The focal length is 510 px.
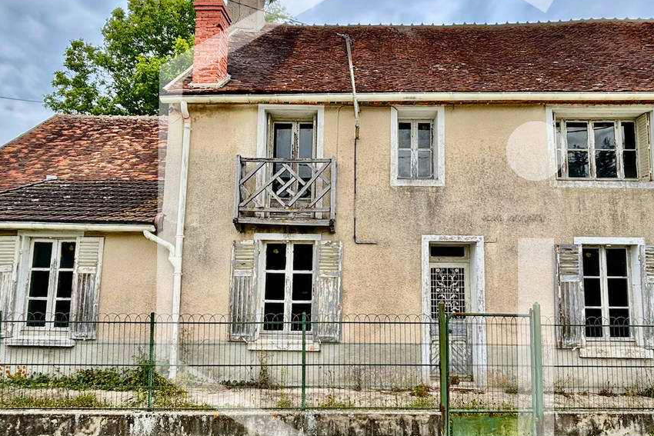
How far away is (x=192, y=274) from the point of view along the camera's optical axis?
29.4 ft

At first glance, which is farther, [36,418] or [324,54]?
[324,54]

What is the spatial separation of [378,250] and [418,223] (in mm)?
845

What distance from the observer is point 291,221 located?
29.0 feet

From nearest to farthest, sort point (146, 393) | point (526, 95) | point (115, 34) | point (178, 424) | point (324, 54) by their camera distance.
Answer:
point (178, 424)
point (146, 393)
point (526, 95)
point (324, 54)
point (115, 34)

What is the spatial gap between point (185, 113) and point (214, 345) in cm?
409

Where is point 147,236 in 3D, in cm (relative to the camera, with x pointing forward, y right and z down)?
(898, -306, 32)

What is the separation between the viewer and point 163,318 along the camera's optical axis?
892cm

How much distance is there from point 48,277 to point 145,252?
6.19 ft

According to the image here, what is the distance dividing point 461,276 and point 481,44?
5.72 metres

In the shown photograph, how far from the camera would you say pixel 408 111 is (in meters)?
9.25

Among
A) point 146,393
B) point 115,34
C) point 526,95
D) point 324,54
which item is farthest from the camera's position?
point 115,34

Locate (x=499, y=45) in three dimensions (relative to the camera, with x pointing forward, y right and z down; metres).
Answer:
(11.40, 3.92, -3.91)

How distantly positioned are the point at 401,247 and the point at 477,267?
1355 millimetres

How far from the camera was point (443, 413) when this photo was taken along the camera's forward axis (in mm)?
6011

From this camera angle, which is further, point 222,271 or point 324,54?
point 324,54

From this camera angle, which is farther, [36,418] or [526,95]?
[526,95]

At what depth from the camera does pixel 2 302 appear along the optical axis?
9.32 metres

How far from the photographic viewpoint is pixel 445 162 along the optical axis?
8.98 m

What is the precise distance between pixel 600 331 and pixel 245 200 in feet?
21.6

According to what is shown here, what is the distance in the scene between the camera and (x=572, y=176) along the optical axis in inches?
356

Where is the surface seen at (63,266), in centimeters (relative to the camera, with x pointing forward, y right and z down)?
(961, -476, 88)

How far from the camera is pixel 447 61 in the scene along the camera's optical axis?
34.7 feet
